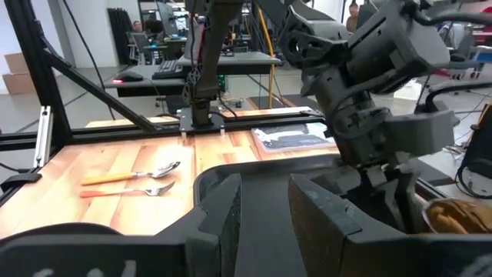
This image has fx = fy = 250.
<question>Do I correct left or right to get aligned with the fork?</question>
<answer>Left</answer>
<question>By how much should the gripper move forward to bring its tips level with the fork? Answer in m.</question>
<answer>0.31 metres</answer>
